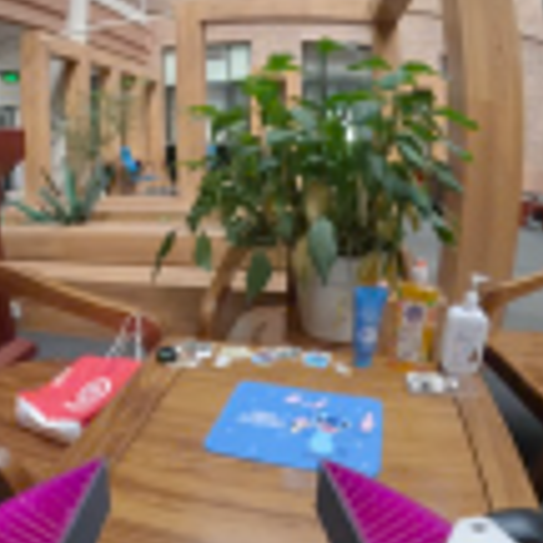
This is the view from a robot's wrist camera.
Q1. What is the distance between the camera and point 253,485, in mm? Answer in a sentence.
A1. The distance from the camera to point 253,485 is 523 mm.

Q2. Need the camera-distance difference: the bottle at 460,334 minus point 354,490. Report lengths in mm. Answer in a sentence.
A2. The bottle at 460,334 is more remote from the camera than point 354,490 by 670 mm.

